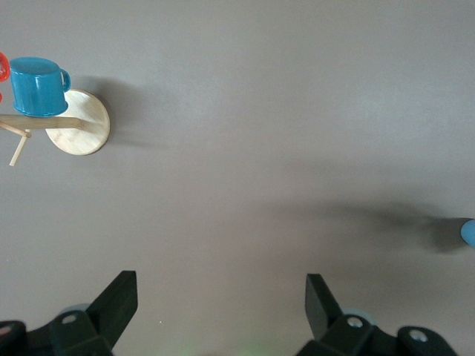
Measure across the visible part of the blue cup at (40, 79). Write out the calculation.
True size: about 9.0 cm
Edge pixels: (40, 58), (40, 116)
Apparent size = 116 - 58 = 58 px
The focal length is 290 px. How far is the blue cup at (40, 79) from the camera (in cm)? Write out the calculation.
Distance from the camera = focal length * true size / apparent size = 290 * 9.0 / 58 = 45.0 cm
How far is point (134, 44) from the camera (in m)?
0.559
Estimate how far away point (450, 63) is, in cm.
56.0
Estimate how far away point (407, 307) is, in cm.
66.2
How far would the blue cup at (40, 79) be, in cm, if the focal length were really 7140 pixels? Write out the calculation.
Distance from the camera = focal length * true size / apparent size = 7140 * 9.0 / 58 = 1107.9 cm
